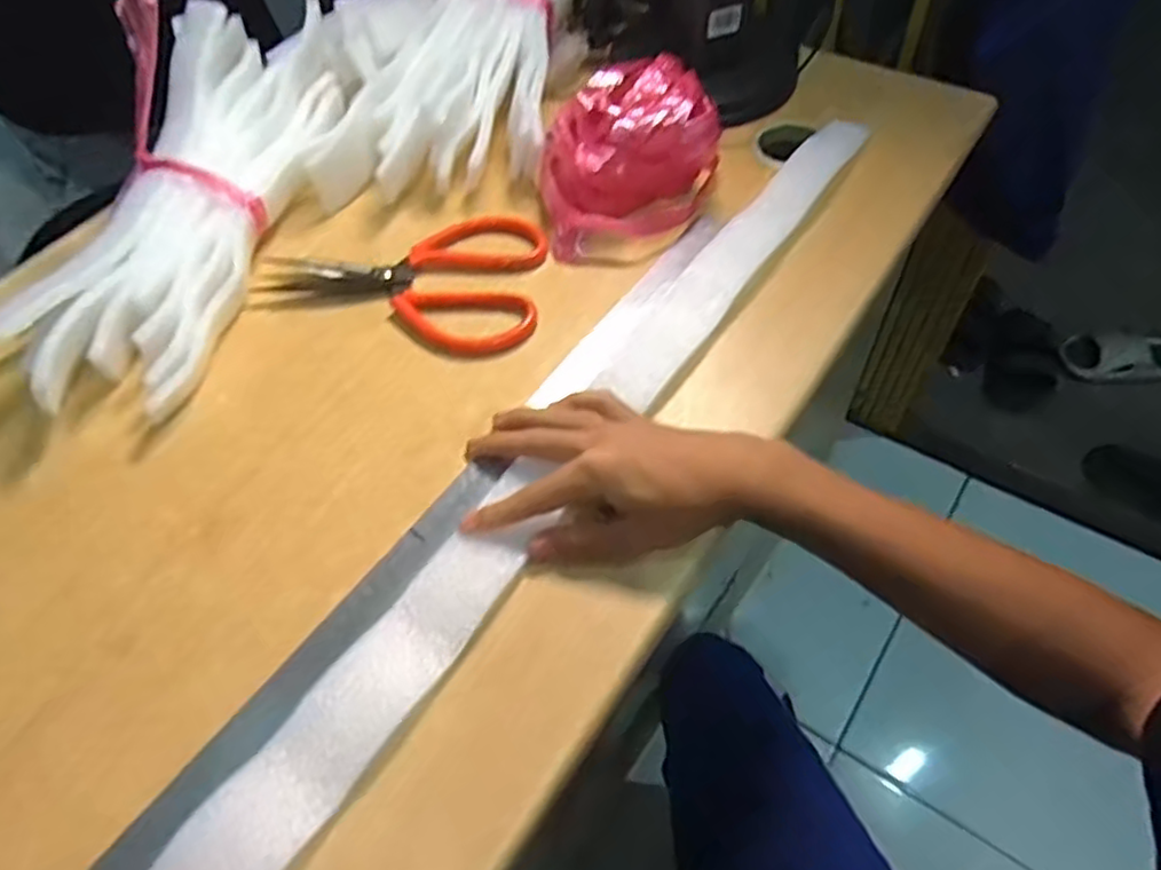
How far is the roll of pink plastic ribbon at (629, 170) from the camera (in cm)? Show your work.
Edges: (630, 60), (629, 239)
Physical span ≈ 13.2 cm
Span in pixels = sqrt((630 - 629)^2 + (239 - 60)^2) = 179 px
Focal length ≈ 740 px
Depth = focal length * physical span / span in pixels = 740 * 13.2 / 179 = 54.6 cm
